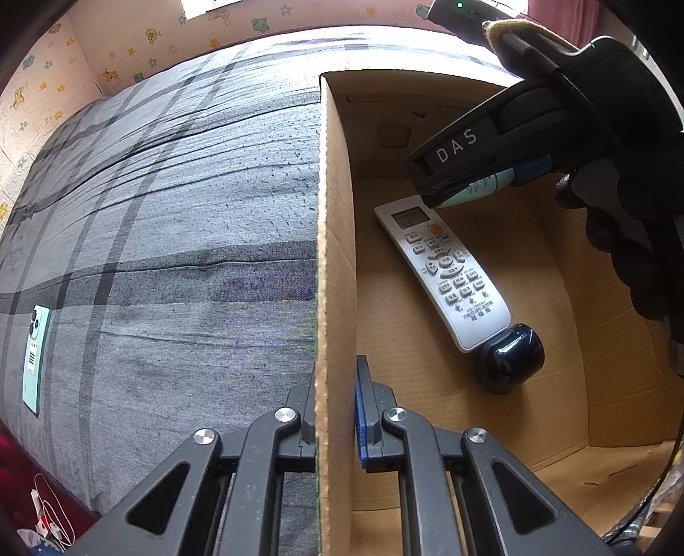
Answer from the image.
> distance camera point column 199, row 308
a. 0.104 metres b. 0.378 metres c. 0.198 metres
c. 0.198 metres
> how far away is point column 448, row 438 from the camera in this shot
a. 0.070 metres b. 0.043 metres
a. 0.070 metres
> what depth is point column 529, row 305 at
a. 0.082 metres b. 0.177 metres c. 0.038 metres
b. 0.177 metres
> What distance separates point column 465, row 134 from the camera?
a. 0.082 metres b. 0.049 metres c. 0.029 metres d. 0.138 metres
a. 0.082 metres
